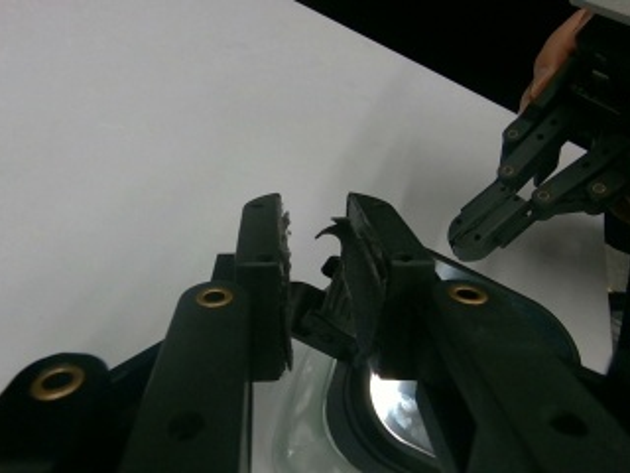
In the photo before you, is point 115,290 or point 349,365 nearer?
point 349,365

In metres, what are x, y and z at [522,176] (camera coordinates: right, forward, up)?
(0.107, 0.229, 0.031)

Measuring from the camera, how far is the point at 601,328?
29.3cm

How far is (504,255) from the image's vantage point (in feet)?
1.000

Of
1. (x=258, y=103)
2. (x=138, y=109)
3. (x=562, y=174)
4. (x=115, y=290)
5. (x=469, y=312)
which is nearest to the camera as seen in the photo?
(x=469, y=312)

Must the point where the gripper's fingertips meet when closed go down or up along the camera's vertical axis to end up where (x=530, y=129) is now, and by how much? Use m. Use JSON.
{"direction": "up", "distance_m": 0.059}

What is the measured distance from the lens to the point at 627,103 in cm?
21.1

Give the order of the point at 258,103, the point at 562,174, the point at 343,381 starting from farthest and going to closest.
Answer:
the point at 258,103, the point at 562,174, the point at 343,381

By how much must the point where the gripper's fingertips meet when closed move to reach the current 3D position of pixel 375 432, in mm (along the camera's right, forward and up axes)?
(14, 1, -49)

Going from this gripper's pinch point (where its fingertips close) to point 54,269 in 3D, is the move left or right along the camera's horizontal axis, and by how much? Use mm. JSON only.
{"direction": "left", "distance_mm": 123}

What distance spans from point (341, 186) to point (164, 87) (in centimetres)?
14.1

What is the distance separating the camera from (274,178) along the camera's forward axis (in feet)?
0.897

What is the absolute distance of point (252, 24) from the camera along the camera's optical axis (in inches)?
15.11

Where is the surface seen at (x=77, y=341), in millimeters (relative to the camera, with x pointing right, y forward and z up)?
(-101, 175, -45)

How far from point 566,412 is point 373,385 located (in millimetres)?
69

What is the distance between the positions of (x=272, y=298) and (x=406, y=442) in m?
0.061

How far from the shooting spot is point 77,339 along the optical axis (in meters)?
0.175

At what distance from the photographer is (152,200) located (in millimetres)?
231

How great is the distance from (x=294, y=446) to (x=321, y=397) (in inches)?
1.01

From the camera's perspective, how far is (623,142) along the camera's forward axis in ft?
0.693

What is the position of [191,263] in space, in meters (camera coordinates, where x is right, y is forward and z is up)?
(-0.064, 0.217, -0.014)

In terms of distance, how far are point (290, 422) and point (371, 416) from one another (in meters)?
0.085

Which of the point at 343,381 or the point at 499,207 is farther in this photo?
the point at 499,207

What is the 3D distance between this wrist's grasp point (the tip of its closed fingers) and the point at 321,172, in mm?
186

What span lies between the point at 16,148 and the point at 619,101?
0.307 m

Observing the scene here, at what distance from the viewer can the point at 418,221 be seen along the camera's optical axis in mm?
296

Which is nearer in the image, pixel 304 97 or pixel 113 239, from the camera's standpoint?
pixel 113 239
